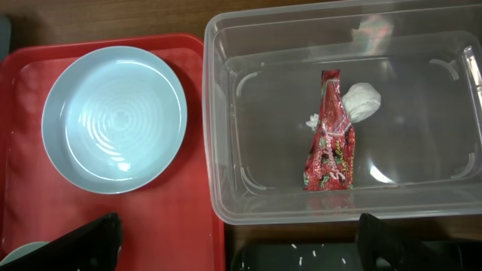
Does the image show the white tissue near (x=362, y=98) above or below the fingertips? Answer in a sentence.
The white tissue near (x=362, y=98) appears above the fingertips in the image.
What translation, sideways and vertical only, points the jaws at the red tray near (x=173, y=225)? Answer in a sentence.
I'd say 3 in left and 6 in down.
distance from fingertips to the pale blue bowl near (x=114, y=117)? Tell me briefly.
Close to 11 in.
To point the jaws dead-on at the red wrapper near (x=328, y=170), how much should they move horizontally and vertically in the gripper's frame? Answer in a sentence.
The gripper should go 4 in right and 3 in down.
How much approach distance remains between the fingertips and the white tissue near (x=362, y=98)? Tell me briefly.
Looks like 7 in.
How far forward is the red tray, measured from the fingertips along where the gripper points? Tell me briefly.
6 in forward.
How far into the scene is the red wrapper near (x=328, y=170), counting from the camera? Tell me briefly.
Roughly 11 in.
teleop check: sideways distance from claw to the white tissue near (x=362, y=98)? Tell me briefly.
Just about 5 in right.
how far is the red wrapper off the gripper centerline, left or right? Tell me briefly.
Just about 4 in right.
